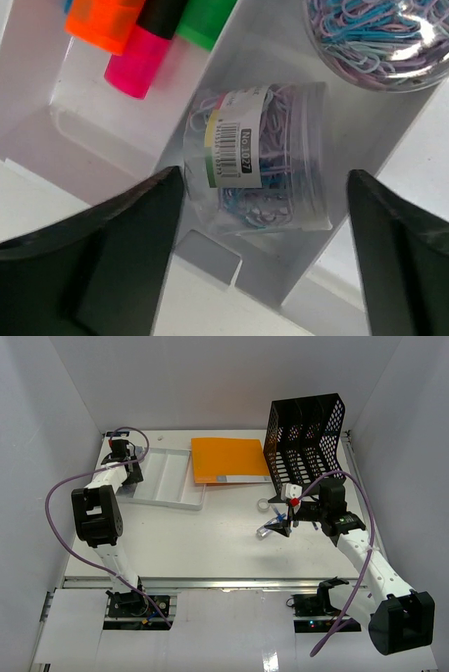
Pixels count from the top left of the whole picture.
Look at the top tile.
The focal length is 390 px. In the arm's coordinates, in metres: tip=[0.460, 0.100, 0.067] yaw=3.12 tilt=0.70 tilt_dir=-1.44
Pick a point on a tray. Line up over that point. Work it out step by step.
Tray: pixel (26, 106)
Going straight down, the gripper lands at: (264, 177)
Gap right in the image ≈ -0.124 m
Gap up in the image ≈ 0.022 m
Image right, in the arm's axes = (cos(yaw), sin(yaw)) = (cos(3.12), sin(3.12)) = (-1.000, 0.022)
Image up, in the arm's axes = (-sin(yaw), cos(yaw)) = (-0.022, -1.000)
Move = gap right × image right + gap up × image up = -0.124 × (-1.000, 0.022) + 0.022 × (-0.022, -1.000) = (0.124, -0.025) m
Goal = tip + move = (0.460, 0.100) + (0.124, -0.025) = (0.584, 0.075) m
Distance to move = √(0.124² + (-0.025)²) = 0.126 m
Lined up already (within 0.02 m)? 0.126 ≥ 0.02, so no
